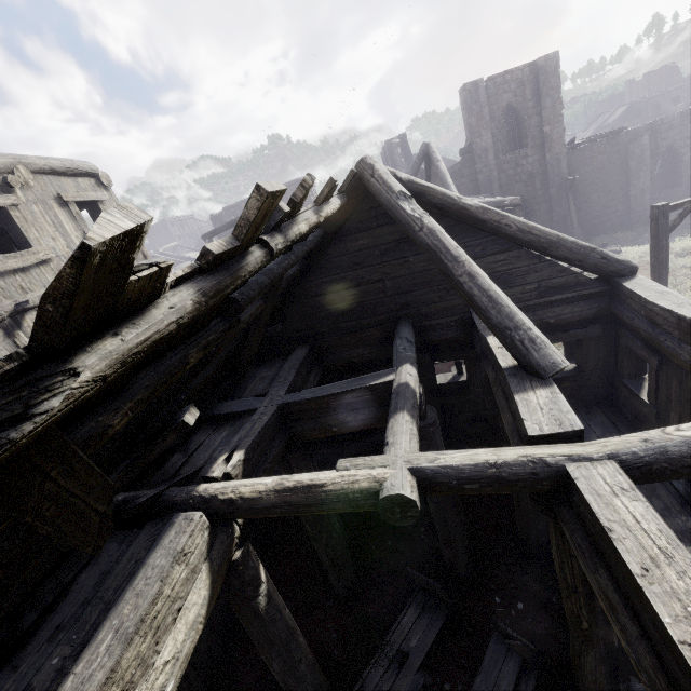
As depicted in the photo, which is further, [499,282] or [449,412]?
[449,412]

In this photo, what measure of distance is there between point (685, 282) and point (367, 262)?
16696mm

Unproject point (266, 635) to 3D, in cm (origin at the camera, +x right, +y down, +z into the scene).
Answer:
(-105, 382, 456)

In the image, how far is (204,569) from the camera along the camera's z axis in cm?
361

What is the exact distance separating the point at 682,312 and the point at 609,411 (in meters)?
3.57

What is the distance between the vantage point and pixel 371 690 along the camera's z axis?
576cm

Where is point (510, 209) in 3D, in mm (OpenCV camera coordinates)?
(7599, -6254, 15945)

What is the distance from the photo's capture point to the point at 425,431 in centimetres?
547

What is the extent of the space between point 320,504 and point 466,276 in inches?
138

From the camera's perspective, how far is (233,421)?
5.92m

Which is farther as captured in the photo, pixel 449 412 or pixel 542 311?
pixel 449 412

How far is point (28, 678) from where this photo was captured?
108 inches

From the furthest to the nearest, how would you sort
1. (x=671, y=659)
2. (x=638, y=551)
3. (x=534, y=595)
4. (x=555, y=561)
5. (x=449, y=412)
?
(x=449, y=412) → (x=534, y=595) → (x=555, y=561) → (x=638, y=551) → (x=671, y=659)

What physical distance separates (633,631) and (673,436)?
1.56 meters

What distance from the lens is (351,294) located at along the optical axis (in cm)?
749

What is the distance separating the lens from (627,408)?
7.20 metres

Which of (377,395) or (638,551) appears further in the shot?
(377,395)

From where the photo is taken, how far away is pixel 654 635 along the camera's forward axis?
2.09m

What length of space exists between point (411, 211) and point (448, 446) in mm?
6077

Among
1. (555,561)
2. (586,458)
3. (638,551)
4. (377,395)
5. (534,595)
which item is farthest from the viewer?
(534,595)

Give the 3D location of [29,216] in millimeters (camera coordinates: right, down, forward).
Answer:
(-7134, -2915, 7805)

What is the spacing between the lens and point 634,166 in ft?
78.8

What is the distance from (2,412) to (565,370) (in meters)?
9.07
